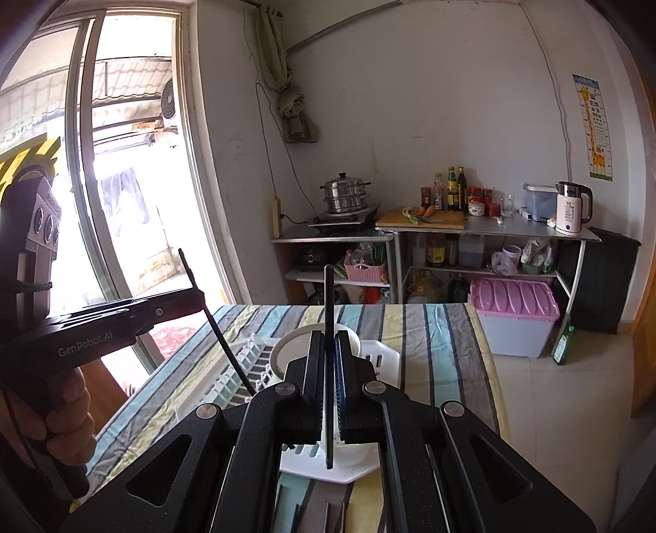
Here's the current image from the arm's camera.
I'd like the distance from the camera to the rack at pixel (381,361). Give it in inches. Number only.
17.4
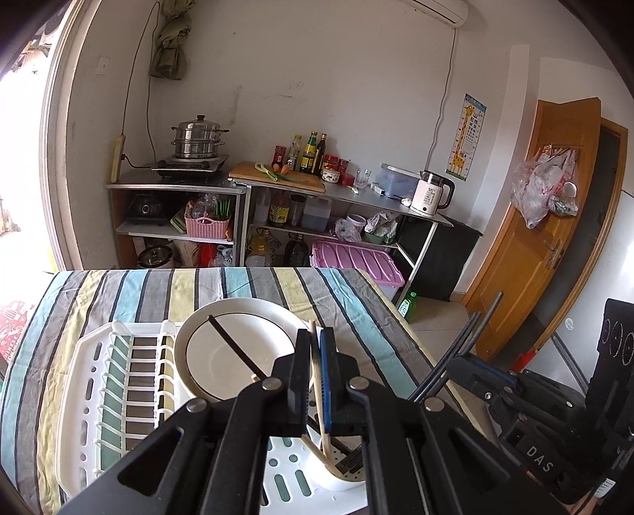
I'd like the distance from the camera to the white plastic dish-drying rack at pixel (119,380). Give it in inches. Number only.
8.3
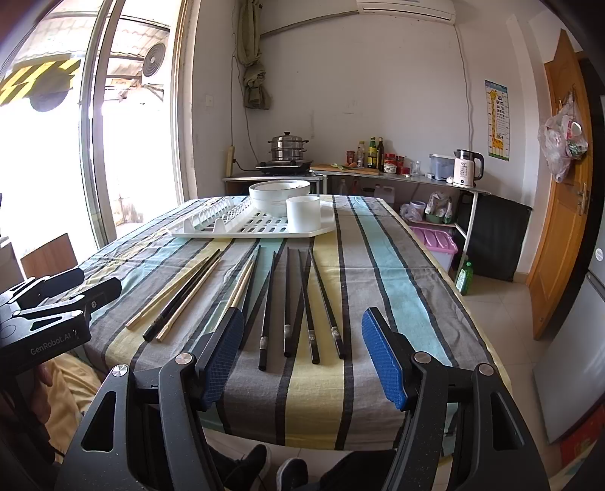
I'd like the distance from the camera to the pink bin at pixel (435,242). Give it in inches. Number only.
53.6
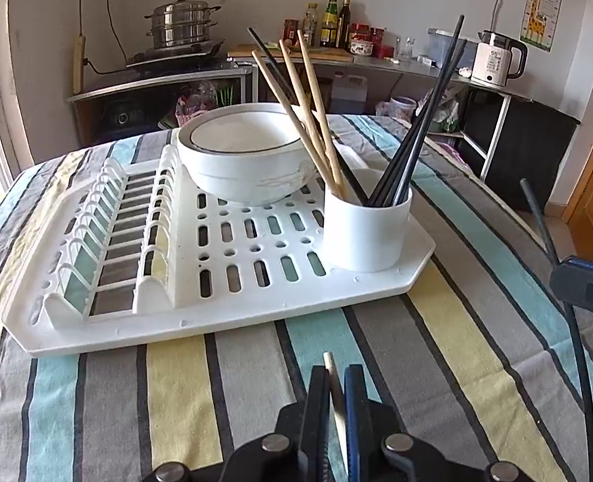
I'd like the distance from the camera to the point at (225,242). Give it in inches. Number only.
11.9
